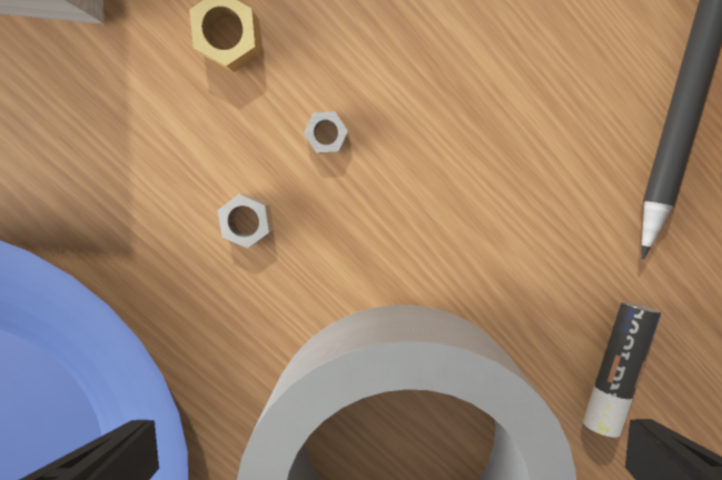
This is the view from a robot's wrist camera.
Operator: Along the hand's own axes, what displacement gets it to the pen?
[1] 99 millimetres to the right, then 81 millimetres down, then 76 millimetres forward [2] 99 millimetres to the right, then 81 millimetres up, then 76 millimetres forward [3] 99 millimetres to the left, then 81 millimetres down, then 76 millimetres forward [4] 99 millimetres to the left, then 81 millimetres up, then 76 millimetres forward
Robot: 2
Operator: Is the nut at (229,222) leftwards compared to the claw?
[1] No [2] Yes
Robot: 2
Operator: Relative to the gripper's current aim, how far over and up or down is the nut at (314,126)?
[1] 27 millimetres to the left, then 77 millimetres up [2] 27 millimetres to the right, then 77 millimetres up [3] 27 millimetres to the right, then 77 millimetres down [4] 27 millimetres to the left, then 77 millimetres down
Robot: 1
Operator: Tell me the up/down offset of the nut at (207,21) relative to the end effector's line of sight in the wrist image.
[1] 109 millimetres down [2] 109 millimetres up
Robot: 2
